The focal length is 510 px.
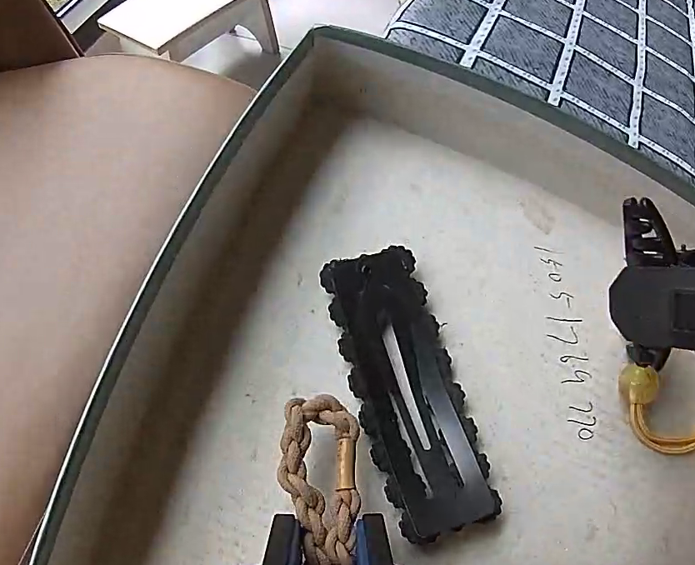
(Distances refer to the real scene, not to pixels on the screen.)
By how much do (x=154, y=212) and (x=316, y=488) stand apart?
22.8 cm

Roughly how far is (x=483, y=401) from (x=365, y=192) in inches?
2.98

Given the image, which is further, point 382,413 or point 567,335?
point 567,335

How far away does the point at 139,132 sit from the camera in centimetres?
32.9

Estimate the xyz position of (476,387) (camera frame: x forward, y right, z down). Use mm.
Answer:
(143, 37, 29)

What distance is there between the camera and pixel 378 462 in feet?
0.414

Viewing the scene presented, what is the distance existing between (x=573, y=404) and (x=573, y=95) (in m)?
0.141

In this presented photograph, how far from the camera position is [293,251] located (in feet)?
0.515

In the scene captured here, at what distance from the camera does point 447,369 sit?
138 mm

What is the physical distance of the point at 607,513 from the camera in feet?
0.431

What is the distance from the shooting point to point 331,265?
0.480 feet

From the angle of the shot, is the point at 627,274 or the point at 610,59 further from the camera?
the point at 610,59

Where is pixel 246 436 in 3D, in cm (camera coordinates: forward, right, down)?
(13.3, -2.8, 4.1)

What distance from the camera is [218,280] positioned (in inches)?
5.70

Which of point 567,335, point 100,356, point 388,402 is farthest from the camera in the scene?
point 100,356

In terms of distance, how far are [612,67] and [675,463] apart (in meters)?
0.190

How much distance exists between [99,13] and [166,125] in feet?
2.184

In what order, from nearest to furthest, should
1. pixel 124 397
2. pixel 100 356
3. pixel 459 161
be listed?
pixel 124 397 < pixel 459 161 < pixel 100 356

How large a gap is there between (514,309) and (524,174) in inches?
2.09

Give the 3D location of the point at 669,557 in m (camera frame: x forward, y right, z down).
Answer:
(0.127, 0.109, 0.083)

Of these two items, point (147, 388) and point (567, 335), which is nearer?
point (147, 388)

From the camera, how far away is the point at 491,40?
0.697 ft

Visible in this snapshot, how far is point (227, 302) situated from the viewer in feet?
0.482
